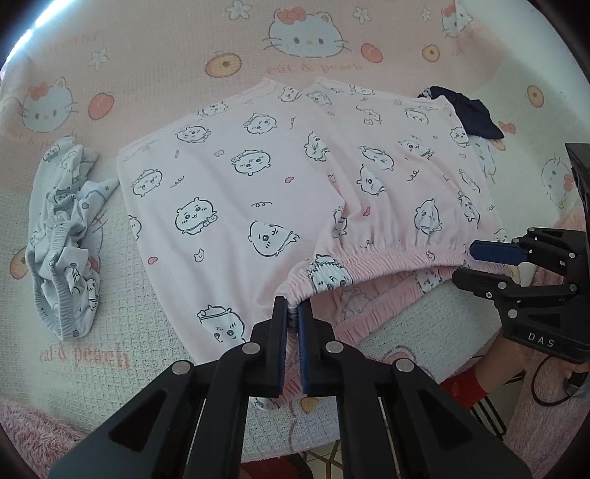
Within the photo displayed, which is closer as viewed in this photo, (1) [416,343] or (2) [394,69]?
(1) [416,343]

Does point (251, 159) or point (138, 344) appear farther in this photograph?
point (251, 159)

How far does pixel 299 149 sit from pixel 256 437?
0.939 feet

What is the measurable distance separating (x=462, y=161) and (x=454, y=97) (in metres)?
0.22

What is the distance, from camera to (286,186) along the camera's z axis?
0.23m

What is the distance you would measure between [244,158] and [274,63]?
26.9 cm

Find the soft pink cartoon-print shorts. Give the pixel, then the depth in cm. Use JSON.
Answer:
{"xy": [281, 177], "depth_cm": 23.2}

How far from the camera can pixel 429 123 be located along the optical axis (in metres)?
0.29

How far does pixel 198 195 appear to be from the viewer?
22.2 centimetres

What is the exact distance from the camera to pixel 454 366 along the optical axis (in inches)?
5.74

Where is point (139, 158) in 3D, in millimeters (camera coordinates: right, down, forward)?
(-214, -119, 244)

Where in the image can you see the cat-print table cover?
[155,45]

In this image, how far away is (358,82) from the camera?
1.190ft

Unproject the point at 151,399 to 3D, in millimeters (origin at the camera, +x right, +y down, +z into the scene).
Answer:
(-43, 46, 46)

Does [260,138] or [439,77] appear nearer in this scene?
[260,138]

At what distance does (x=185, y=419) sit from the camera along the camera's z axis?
0.04 m

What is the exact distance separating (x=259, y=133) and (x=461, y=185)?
10.78 inches

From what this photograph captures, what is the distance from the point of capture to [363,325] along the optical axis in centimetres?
16.6

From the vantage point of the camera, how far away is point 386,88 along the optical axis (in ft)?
1.20
